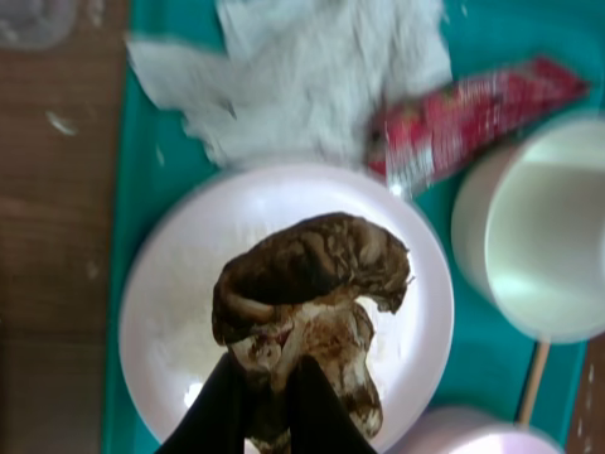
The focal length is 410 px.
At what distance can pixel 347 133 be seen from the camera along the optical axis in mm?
214

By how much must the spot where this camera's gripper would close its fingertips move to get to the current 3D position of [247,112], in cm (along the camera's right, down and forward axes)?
(-1.8, -8.9, 10.1)

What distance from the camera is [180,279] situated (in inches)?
8.48

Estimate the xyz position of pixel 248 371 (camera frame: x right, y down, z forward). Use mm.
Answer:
(-11, 29, 80)

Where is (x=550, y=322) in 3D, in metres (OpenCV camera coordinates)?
(0.138, 0.053, 0.240)

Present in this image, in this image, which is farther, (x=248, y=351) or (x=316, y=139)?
(x=316, y=139)

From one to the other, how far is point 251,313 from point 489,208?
0.17 m

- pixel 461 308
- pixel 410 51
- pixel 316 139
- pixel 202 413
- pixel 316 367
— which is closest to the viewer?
pixel 202 413

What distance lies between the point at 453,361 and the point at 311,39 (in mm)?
221

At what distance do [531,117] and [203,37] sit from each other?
185mm

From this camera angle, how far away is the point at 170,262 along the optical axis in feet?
0.69

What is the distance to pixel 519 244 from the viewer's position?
0.22m

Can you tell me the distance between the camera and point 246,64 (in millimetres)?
185

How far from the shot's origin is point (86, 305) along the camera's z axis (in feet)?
0.70

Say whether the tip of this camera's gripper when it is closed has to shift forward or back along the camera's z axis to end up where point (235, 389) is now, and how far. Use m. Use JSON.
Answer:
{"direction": "back", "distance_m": 0.021}

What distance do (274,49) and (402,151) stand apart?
0.09 meters

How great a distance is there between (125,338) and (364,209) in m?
0.15

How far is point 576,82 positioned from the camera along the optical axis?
0.24 meters

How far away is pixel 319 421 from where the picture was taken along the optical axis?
63mm

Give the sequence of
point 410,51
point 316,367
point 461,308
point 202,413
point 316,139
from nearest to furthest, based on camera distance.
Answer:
1. point 202,413
2. point 316,367
3. point 410,51
4. point 316,139
5. point 461,308

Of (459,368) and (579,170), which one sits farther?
(459,368)

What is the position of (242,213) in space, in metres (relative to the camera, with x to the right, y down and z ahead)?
(-0.033, -0.007, 0.221)

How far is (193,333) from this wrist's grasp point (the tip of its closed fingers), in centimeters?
14.1

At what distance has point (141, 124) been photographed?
20.3 centimetres

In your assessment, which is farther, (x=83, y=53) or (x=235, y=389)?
(x=83, y=53)

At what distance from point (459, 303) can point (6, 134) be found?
0.923 feet

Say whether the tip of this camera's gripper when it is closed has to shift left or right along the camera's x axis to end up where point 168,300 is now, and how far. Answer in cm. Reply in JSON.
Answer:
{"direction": "left", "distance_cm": 6.3}
